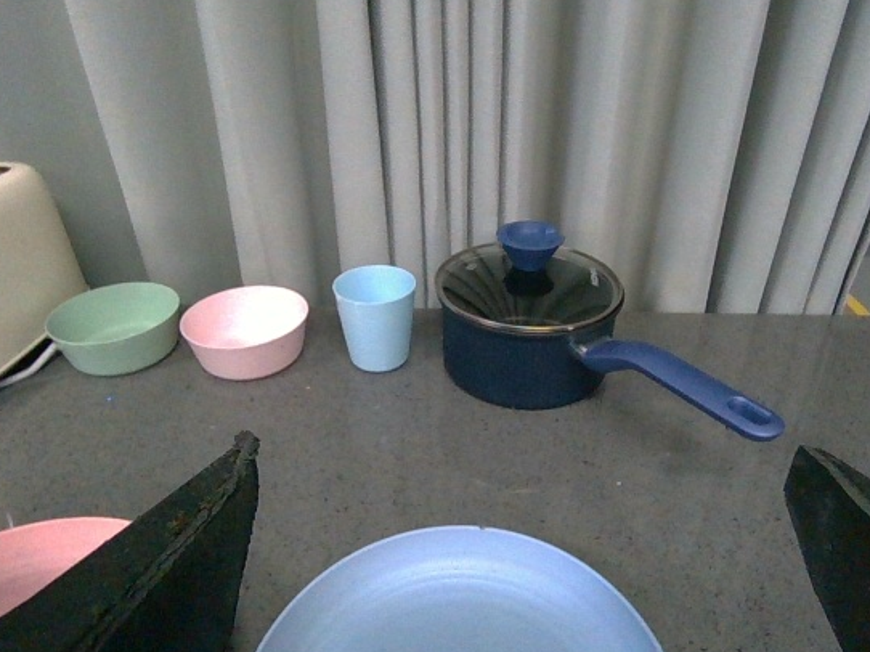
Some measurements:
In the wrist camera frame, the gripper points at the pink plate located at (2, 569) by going down.
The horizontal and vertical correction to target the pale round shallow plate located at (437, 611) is two centimetres left and twenty-seven centimetres down.
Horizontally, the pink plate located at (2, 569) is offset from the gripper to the left.
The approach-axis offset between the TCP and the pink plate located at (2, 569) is seventeen centimetres.
